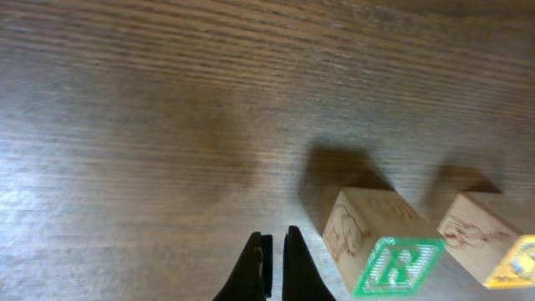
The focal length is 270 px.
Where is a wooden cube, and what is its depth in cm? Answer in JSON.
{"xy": [385, 243], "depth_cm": 9.1}
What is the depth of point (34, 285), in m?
0.11
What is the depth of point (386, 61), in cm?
9.7
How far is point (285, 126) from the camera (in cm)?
10.1
